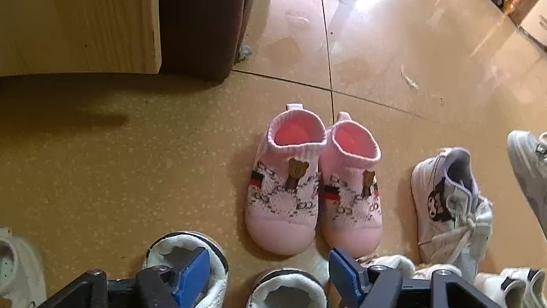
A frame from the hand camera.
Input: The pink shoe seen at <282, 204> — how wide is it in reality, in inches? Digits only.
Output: 2.3
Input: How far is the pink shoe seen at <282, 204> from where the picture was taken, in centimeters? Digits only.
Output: 24.9
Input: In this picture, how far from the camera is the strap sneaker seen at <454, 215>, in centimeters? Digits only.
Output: 26.9
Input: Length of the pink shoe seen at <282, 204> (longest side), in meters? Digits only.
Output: 0.136
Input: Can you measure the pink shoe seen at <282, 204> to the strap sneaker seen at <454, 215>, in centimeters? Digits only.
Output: 18.5
